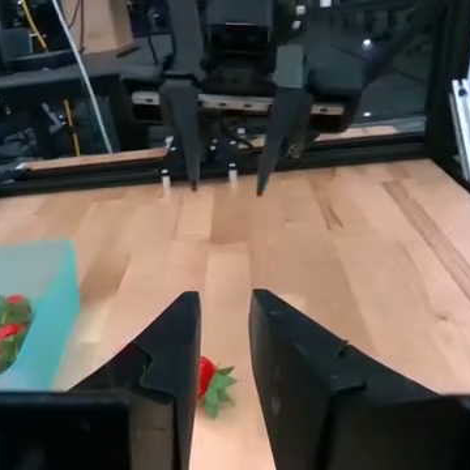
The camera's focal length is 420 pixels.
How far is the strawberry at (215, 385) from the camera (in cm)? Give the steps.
Real size ~ 3.5 cm
Edge pixels: (214, 417), (217, 367)
Size in the image = sqrt((217 - 214)**2 + (417 - 367)**2) = 50 px
Depth = focal length * real size / size in the image = 420 * 3.5 / 50 = 29.4 cm
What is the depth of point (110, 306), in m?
0.434
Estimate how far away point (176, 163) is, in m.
0.694
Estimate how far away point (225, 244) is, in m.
0.506
